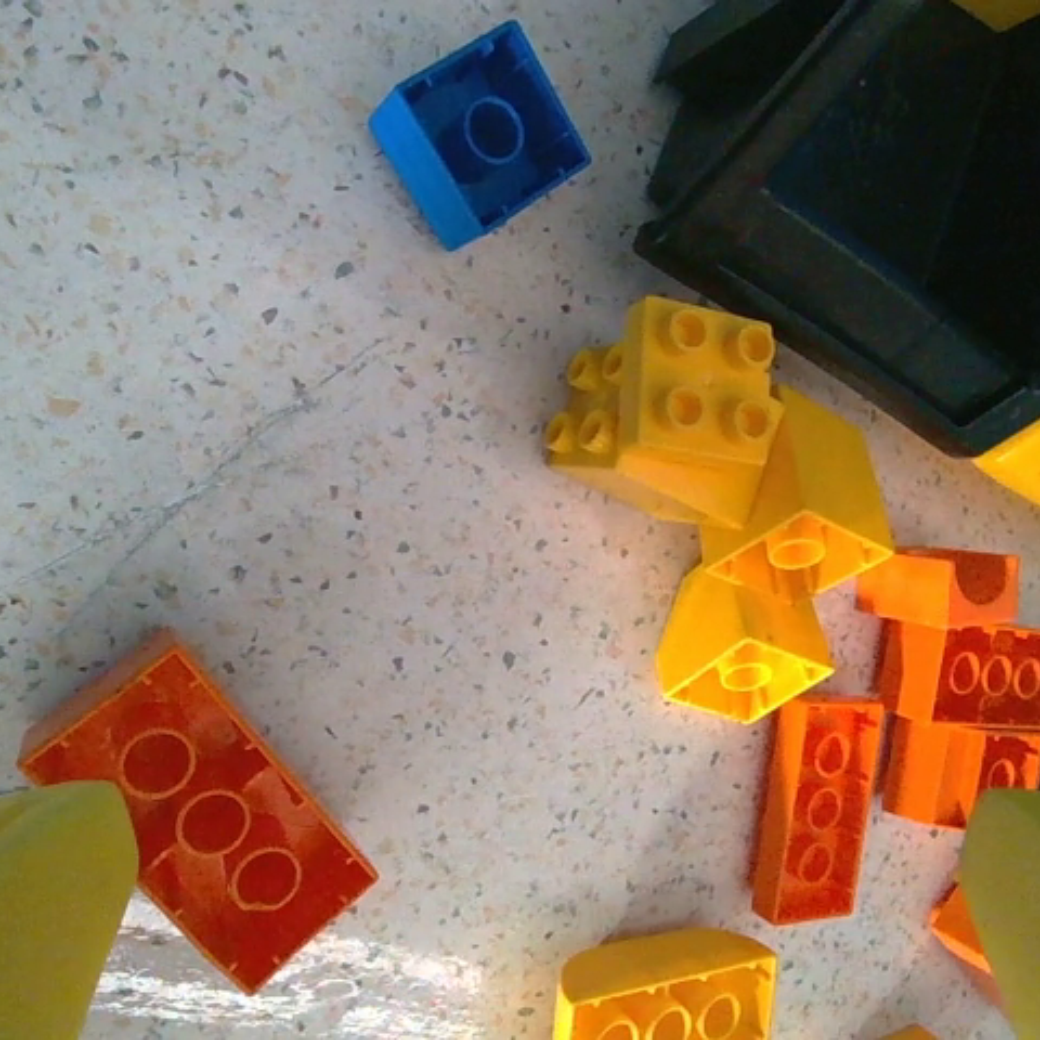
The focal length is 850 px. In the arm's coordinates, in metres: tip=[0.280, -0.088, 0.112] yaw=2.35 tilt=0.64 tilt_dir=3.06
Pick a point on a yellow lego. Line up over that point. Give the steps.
Yellow lego: at (668, 995)
Spot straight below the gripper: (314, 648)
Offset right in the picture ~ 0.083 m
Offset up in the picture ~ -0.094 m
Picture right, in the arm's axes = (cos(yaw), sin(yaw)) = (cos(2.35), sin(2.35)) = (-0.703, 0.711)
Picture up, in the arm's axes = (-sin(yaw), cos(yaw)) = (-0.711, -0.703)
Move = offset right * picture right + offset up * picture up = 0.083 * (-0.703, 0.711) + (-0.094) * (-0.711, -0.703) = (0.008, 0.125) m
Goal = tip + move = (0.280, -0.088) + (0.008, 0.125) = (0.288, 0.037) m
Length of the move = sqrt(0.008**2 + 0.125**2) = 0.125 m
Lined up before moving (within 0.02 m)? 0.125 >= 0.02, so no
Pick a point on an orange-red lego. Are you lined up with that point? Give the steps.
Orange-red lego: at (198, 809)
Spot straight below the gripper: (314, 648)
Offset right in the picture ~ -0.026 m
Offset up in the picture ~ -0.023 m
Picture right, in the arm's axes = (cos(yaw), sin(yaw)) = (cos(2.35), sin(2.35)) = (-0.703, 0.711)
Picture up, in the arm's axes = (-sin(yaw), cos(yaw)) = (-0.711, -0.703)
Move = offset right * picture right + offset up * picture up = -0.026 * (-0.703, 0.711) + (-0.023) * (-0.711, -0.703) = (0.035, -0.002) m
Goal = tip + move = (0.280, -0.088) + (0.035, -0.002) = (0.315, -0.090) m
Length of the move = sqrt(0.035**2 + (-0.002)**2) = 0.035 m
Lined up (within 0.02 m)? 0.035 >= 0.02, so no
